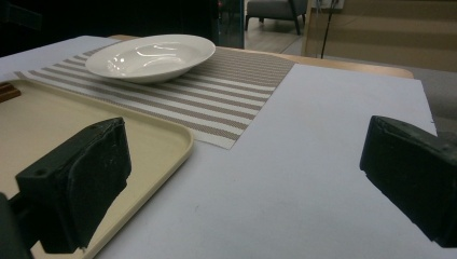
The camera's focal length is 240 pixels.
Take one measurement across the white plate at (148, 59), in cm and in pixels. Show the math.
Real size ≈ 19.8 cm
Edges: (88, 70), (215, 49)
Apparent size = √((215 - 88)² + (70 - 49)²) = 129 px
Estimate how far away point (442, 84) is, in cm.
184.8
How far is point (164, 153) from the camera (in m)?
0.237
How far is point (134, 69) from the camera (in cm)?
42.2
